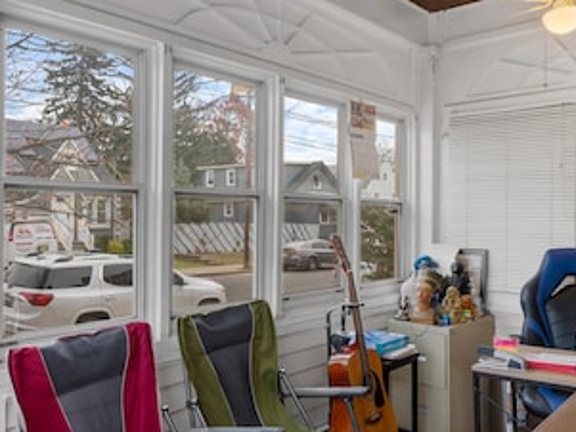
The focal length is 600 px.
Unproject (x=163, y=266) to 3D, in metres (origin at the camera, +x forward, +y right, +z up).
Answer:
(2.68, -0.58, -0.23)

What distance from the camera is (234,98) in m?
3.21

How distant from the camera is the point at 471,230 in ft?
15.0

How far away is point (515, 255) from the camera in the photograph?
436cm

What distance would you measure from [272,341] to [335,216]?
126 cm

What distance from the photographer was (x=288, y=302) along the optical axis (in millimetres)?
3554

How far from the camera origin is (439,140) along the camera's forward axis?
15.4 feet

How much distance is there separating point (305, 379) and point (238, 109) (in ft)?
5.26

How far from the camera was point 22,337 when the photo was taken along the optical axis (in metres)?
2.18

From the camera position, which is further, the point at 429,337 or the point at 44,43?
the point at 429,337

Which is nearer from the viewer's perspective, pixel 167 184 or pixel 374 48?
pixel 167 184

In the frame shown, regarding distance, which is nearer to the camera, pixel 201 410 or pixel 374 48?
pixel 201 410

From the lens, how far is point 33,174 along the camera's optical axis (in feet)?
7.32

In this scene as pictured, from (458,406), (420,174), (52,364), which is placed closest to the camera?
(52,364)

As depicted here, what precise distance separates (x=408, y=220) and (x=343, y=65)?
1376 millimetres

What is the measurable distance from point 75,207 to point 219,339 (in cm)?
87

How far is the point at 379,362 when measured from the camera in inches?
136

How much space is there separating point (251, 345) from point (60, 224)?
1.07 metres

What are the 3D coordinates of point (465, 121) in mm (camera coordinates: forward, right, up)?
(4588, 1285, 702)

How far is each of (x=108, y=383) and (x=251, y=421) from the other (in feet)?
2.63

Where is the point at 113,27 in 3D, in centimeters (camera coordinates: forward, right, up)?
(240, -73, 79)

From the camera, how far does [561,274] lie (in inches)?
156

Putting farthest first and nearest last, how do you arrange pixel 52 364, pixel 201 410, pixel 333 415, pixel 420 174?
pixel 420 174 → pixel 333 415 → pixel 201 410 → pixel 52 364
